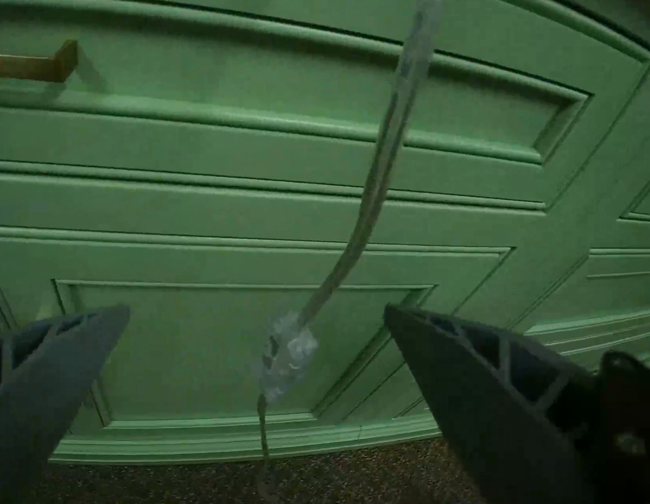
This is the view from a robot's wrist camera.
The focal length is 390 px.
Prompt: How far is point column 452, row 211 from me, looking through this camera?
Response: It's about 0.272 meters away.

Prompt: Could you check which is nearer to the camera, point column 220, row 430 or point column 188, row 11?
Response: Point column 188, row 11 is in front.

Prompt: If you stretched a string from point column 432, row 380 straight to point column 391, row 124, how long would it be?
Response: About 0.062 meters.

